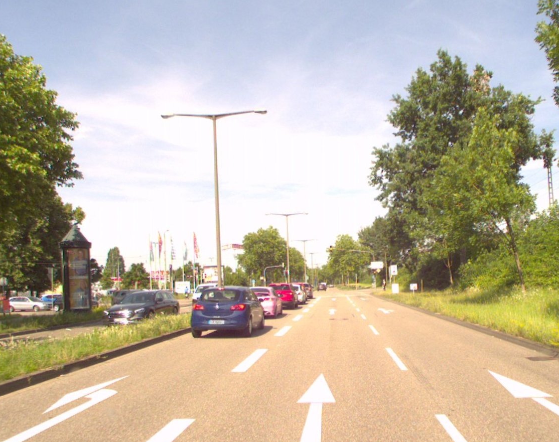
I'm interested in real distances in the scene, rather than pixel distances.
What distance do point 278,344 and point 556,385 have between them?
705 cm

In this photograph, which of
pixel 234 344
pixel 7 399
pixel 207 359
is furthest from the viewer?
pixel 234 344

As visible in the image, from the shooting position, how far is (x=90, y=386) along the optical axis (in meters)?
7.38

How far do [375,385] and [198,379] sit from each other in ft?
9.29

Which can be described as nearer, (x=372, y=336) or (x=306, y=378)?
(x=306, y=378)

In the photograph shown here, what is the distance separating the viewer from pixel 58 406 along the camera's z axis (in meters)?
6.13

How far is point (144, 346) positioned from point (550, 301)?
13.6m

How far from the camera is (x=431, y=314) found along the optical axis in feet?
68.6

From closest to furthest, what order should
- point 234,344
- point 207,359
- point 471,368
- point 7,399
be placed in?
point 7,399, point 471,368, point 207,359, point 234,344

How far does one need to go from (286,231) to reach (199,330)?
1830 inches

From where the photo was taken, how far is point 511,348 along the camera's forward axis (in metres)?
10.0

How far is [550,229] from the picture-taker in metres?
31.1

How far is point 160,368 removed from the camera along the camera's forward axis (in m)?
8.83

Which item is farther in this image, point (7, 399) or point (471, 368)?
point (471, 368)

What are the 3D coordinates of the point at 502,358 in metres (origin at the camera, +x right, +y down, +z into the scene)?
(4.36, 2.62, 8.76)

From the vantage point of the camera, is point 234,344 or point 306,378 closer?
point 306,378

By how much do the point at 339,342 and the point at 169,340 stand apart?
187 inches

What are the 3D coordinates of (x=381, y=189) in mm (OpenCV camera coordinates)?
(9670, -2864, 44897)

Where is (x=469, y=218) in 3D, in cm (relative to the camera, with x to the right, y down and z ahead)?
(815, -13, 2007)

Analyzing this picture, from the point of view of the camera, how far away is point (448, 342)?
11356 millimetres

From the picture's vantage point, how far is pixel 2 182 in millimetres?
19095

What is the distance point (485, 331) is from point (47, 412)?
11402 mm

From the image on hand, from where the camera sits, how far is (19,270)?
77517 mm
